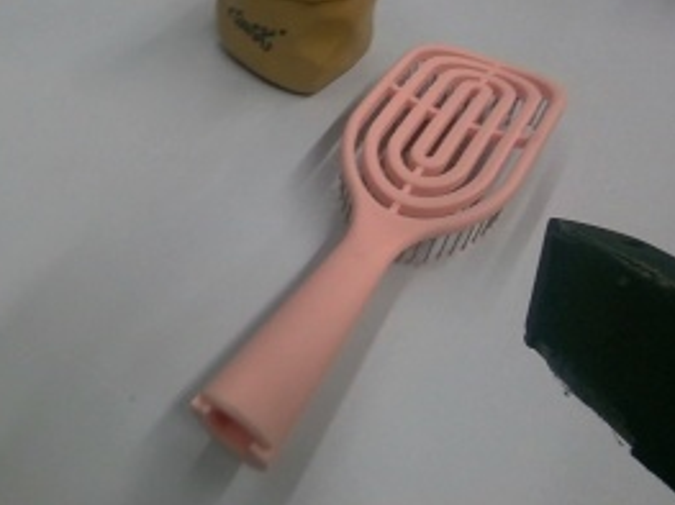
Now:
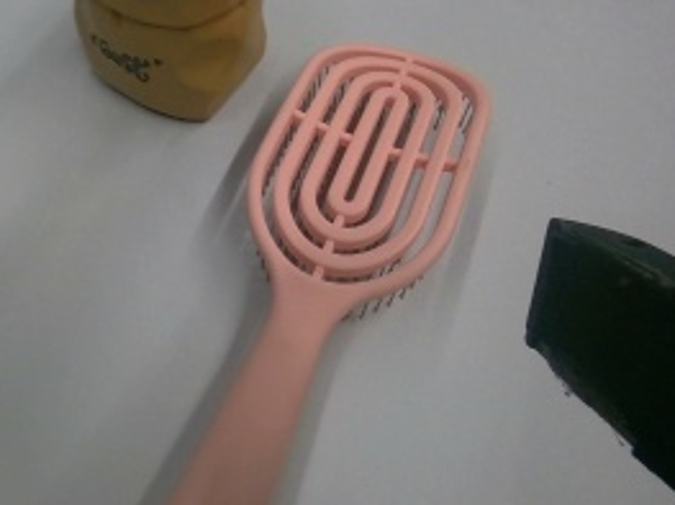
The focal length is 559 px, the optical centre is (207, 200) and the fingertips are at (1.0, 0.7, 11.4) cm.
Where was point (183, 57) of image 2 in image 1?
[304, 30]
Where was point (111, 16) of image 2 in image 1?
out of view
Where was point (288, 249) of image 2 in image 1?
[371, 187]
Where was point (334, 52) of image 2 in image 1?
[430, 49]
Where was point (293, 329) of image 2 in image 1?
[365, 246]
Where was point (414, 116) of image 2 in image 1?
[495, 104]
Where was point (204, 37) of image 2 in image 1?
[324, 15]
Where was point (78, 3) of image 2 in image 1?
out of view
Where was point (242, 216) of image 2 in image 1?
[332, 165]
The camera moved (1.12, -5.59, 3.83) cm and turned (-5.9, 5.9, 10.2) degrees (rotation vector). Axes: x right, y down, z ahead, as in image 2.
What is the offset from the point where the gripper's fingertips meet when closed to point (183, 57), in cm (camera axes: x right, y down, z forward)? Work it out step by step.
Match in image 1: (304, 30)
Lens distortion: small
With the camera's turn undone = (304, 30) rotated by (5.9, -5.9, -10.2) degrees = (211, -43)
Shift in y = -43 - 57 = -100 px
Pixels from centre = -43 - 200 = -243 px
Depth = (focal length * move down - pixels from centre * move ahead) / shift = (559 * (-5.59) - (-243) * 3.83) / (-100) = (-3124.81 - (-930.69)) / (-100) = -2194.12 / (-100) = 21.9 cm
Right of the camera = (x - centre x) * depth / focal length = (183 - 207) * 21.9 / 559 = -0.9 cm
Down from the camera = (y - centre y) * depth / focal length = (57 - 200) * 21.9 / 559 = -5.6 cm
Offset = (right, down, depth) - fingertips = (-0.9, -5.6, 21.9) - (1.0, 0.7, 11.4) = (-1.9, -6.3, 10.5) cm
Would the fingertips close on that exact spot? no
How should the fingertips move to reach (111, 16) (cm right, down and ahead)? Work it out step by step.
Match in image 1: out of view, so can't triangulate
Depth by eye: about 21.3 cm
Right of the camera = (x - centre x) * depth / focal length = (111 - 207) * 21.3 / 559 = -3.7 cm
Down from the camera = (y - centre y) * depth / focal length = (16 - 200) * 21.3 / 559 = -7.0 cm
Offset = (right, down, depth) - fingertips = (-3.7, -7.0, 21.3) - (1.0, 0.7, 11.4) = (-4.7, -7.7, 9.9) cm
Would the fingertips close on that exact spot? no
